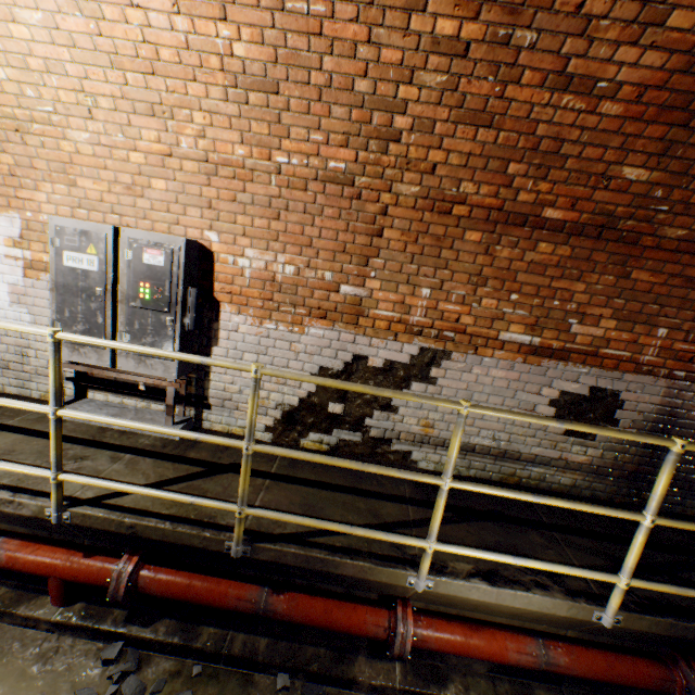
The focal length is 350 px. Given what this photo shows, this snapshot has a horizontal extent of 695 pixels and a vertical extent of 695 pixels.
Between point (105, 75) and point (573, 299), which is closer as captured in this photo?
point (105, 75)

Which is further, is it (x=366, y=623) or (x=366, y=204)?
(x=366, y=204)

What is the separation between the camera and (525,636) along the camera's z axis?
8.19 feet

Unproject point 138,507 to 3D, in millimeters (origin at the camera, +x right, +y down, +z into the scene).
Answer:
(-1498, 1148, 2490)

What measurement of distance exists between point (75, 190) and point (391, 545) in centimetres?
408

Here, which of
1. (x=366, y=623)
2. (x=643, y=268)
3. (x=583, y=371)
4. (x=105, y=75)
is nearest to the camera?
(x=366, y=623)

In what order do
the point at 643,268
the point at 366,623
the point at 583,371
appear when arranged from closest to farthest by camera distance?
the point at 366,623
the point at 643,268
the point at 583,371

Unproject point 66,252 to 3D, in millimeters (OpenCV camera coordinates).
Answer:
(-2496, -845, 3090)

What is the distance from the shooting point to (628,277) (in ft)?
10.0

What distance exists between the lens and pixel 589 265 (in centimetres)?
304

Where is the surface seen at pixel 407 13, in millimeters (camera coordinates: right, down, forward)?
(362, -2006, 2088)

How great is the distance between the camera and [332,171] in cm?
287

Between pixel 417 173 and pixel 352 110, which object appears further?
pixel 417 173

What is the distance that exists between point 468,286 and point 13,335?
464cm

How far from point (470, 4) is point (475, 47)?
8.4 inches

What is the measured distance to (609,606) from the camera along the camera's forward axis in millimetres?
2266

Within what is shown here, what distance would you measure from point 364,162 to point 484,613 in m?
3.61

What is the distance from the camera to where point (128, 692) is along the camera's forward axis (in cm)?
222

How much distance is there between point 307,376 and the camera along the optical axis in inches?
81.1

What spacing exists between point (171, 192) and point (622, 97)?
349 centimetres

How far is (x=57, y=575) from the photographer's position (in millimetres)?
2494

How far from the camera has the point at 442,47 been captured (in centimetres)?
220

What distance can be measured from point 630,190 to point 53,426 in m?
4.43
